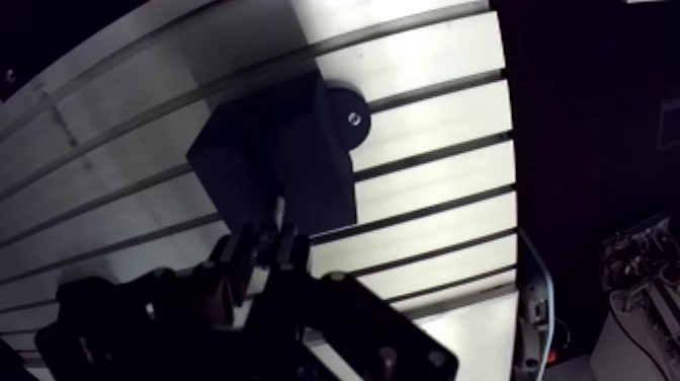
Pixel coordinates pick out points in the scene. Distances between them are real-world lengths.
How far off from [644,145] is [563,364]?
1.881 metres

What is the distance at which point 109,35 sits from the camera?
0.706 ft

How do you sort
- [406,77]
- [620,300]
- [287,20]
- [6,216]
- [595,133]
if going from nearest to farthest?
[287,20], [406,77], [6,216], [595,133], [620,300]

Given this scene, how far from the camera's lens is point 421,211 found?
31.6 centimetres

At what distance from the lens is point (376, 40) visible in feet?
0.753

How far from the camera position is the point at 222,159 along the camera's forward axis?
19.8 centimetres

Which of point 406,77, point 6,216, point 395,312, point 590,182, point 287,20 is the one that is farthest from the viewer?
point 590,182

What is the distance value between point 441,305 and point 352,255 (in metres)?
0.121

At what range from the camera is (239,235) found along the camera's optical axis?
0.524ft

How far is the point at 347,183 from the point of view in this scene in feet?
0.730

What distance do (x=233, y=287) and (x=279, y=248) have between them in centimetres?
2.4

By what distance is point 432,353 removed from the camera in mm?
94

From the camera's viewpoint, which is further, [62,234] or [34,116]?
[62,234]

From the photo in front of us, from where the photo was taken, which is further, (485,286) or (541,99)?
(541,99)

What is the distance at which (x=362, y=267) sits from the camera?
1.133 ft

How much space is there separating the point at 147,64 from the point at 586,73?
1.471 meters

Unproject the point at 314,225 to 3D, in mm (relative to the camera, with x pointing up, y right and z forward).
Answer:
(-14, -12, 223)

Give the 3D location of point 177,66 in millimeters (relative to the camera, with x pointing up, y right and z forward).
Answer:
(90, -106, 234)

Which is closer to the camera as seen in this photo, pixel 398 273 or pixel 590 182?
pixel 398 273

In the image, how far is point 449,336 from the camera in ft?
1.330

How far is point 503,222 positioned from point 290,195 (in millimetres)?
204

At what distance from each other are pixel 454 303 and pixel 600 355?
2663mm

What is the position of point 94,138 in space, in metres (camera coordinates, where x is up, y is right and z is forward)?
(0.050, -0.194, 0.265)
